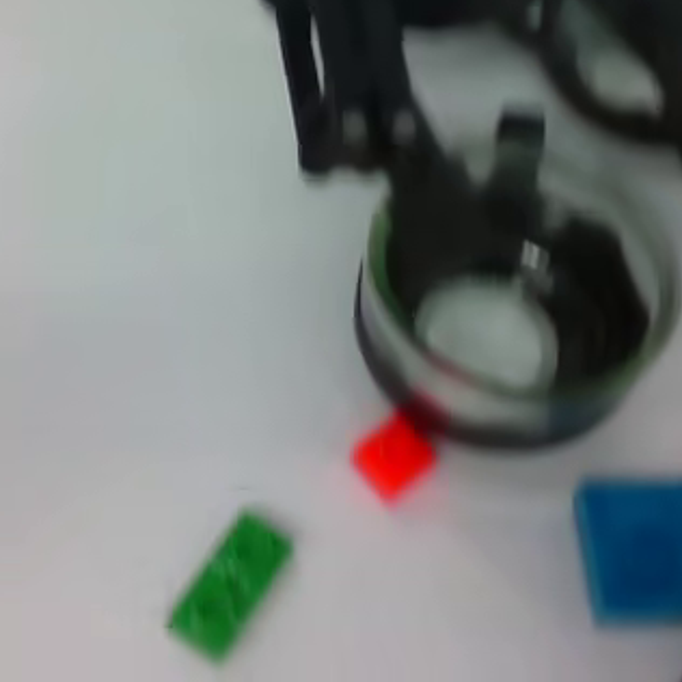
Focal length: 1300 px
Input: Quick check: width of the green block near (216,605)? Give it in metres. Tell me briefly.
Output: Looks like 0.015m.
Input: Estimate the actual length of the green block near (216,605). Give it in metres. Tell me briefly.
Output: Probably 0.032m.
